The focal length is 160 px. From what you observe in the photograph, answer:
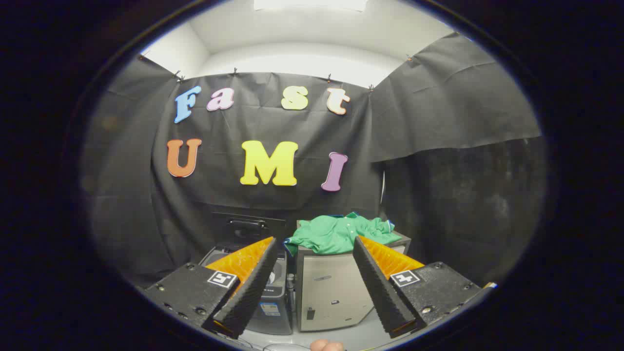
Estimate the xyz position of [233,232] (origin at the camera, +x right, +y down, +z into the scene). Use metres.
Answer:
(-0.396, 0.298, 0.629)

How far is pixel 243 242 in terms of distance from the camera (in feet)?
2.11

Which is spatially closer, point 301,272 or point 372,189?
point 301,272

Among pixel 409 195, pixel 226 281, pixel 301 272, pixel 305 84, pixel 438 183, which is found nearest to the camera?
pixel 226 281

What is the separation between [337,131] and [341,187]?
0.46 m

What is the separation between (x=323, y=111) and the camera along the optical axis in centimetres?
104.8

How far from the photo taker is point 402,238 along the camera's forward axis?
1.518ft

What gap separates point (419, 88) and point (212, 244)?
175.5 centimetres

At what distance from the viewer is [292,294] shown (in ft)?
1.58

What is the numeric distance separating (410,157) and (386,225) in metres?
0.53

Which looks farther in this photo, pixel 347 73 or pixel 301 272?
pixel 347 73

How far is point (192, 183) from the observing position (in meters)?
0.82

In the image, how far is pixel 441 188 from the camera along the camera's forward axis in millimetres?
565

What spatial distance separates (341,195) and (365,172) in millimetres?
255

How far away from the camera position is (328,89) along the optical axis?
1061 mm

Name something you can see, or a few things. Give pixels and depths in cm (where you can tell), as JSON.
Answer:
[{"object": "floor", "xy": [356, 336]}, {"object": "pale grey cabinet", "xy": [331, 287], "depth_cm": 41.3}, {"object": "green shirt", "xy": [339, 234], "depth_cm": 50.6}, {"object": "small top-loading washing machine", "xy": [273, 304]}]

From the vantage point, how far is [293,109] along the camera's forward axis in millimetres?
995

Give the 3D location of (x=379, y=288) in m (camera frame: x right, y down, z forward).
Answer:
(0.039, 0.077, 0.066)
